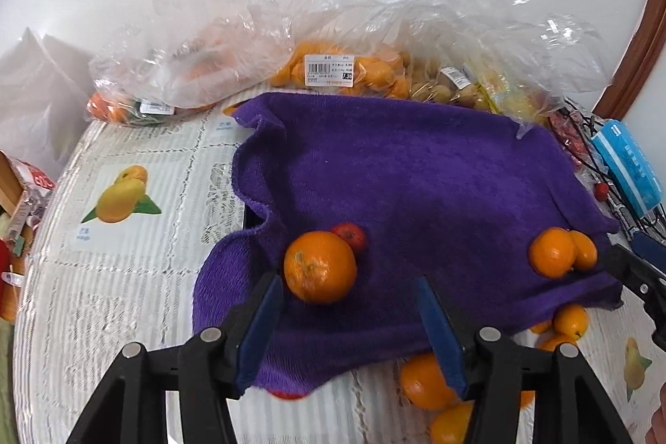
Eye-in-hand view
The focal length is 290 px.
To bring the small orange at (422, 382) into the middle of the view after focusing on the large orange at (319, 262), should I tell the operator to pan left or right?
Answer: right
A bar sliding in from the left side of the image would reach which one last, the large orange at (319, 262) or the small orange at (422, 382)?
Answer: the small orange
In pixel coordinates where y counts downward from the top row, which of the small red fruit at (350, 232) or the small orange at (422, 382) has the larger y value?
Answer: the small orange
